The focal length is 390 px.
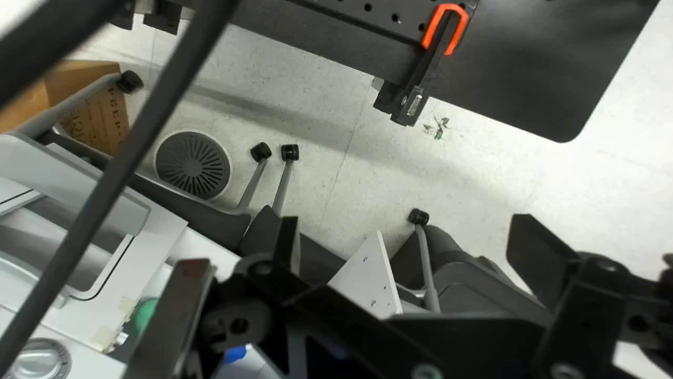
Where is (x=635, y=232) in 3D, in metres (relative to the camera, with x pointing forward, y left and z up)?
(1.326, -1.031, -0.150)

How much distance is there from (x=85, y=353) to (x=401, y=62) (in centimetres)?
44.5

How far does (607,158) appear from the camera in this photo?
4.002 ft

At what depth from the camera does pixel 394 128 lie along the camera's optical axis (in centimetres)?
116.3

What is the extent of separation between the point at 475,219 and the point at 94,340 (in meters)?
1.131

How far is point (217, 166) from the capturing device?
1.196 m

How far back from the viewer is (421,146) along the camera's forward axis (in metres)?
1.187

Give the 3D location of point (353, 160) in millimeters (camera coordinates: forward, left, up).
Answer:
(1198, -54, 90)

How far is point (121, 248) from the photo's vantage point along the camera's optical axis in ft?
1.835

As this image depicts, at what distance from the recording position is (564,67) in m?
0.346

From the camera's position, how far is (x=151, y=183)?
2.381 ft

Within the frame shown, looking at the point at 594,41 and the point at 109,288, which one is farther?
the point at 109,288

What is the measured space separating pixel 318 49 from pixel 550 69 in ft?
0.691

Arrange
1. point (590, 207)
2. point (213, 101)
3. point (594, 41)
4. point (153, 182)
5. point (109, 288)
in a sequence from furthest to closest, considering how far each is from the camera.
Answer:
point (590, 207) > point (213, 101) > point (153, 182) > point (109, 288) > point (594, 41)

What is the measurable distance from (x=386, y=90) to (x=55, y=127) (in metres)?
0.674

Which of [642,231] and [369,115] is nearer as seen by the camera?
[369,115]

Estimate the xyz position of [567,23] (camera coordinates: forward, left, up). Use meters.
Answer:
(0.329, -0.197, 0.141)

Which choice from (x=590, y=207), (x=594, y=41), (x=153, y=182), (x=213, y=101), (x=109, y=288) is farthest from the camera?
(x=590, y=207)

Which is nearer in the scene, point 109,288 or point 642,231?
point 109,288

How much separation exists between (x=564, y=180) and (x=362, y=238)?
68.0 cm

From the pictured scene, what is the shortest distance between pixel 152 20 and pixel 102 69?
2.530 feet

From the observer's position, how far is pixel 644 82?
1126 millimetres

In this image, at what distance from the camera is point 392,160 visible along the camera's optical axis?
1.201 meters
